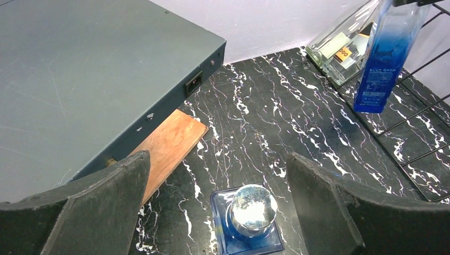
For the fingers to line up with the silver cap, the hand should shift 27 millimeters right.
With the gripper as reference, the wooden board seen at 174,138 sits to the left.
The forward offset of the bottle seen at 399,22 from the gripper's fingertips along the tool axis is 268 millimeters.
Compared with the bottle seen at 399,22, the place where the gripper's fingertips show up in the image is lower.
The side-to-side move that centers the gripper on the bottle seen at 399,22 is 277 millimeters right.
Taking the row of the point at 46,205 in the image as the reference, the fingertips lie above it.
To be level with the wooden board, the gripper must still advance 254 millimeters.
